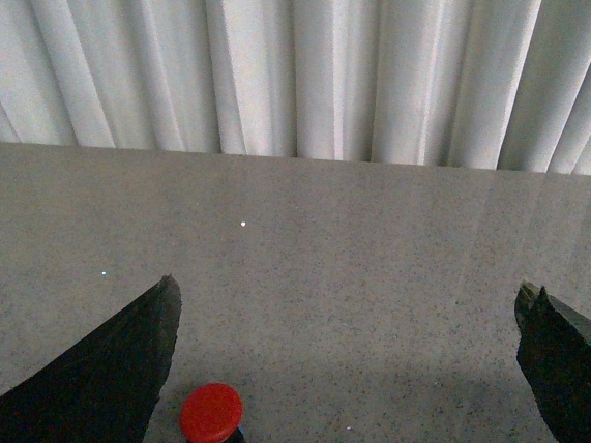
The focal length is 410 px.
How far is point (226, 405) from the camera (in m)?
0.26
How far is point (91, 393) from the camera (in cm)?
6.6
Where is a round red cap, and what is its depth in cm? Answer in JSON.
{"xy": [211, 413], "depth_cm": 25.0}
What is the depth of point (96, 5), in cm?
61.3
